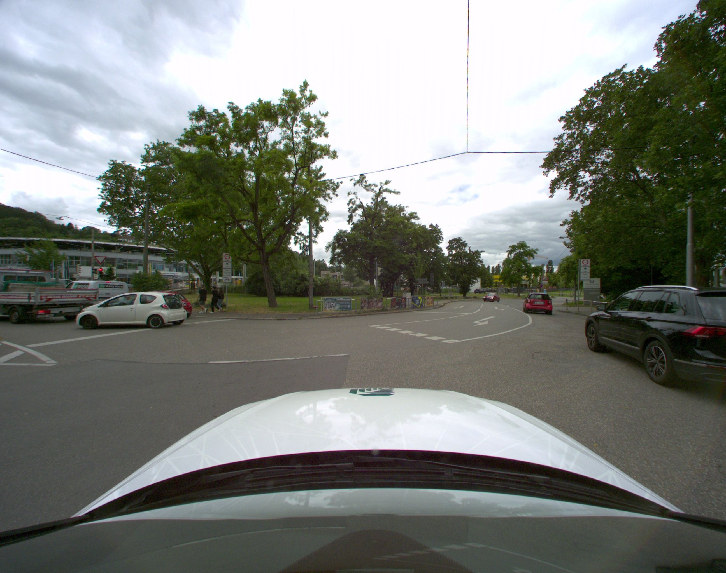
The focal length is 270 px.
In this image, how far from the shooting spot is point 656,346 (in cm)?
441

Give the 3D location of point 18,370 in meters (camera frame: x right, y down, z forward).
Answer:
(-6.68, 1.60, 5.18)

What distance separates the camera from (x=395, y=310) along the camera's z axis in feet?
64.1

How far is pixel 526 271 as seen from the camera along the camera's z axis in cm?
6280

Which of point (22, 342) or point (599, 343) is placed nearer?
point (599, 343)

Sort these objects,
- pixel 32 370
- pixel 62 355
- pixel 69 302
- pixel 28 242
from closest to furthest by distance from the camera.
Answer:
pixel 32 370 → pixel 62 355 → pixel 69 302 → pixel 28 242

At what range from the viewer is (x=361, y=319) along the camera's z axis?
14430 millimetres

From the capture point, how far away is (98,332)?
9.66 metres

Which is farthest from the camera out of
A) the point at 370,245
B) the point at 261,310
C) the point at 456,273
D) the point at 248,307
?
the point at 456,273

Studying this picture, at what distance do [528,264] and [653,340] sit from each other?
65.8 m

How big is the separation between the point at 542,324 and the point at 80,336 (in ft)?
56.6

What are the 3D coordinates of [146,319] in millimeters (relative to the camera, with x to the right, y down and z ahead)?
(-8712, 1364, 10693)

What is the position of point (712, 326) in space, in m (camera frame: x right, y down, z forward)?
(4.62, 0.56, 3.64)

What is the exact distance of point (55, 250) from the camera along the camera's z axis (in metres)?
66.1

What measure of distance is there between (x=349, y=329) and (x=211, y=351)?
15.8 ft

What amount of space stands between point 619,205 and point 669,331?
88.1 ft

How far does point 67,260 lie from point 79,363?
98891 millimetres

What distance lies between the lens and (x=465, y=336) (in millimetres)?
8580

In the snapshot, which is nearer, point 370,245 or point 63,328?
point 63,328

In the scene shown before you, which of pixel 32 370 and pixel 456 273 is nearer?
pixel 32 370

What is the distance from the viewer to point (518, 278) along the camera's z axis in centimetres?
6098

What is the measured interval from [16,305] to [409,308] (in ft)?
68.2

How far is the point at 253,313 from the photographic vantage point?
1754 cm
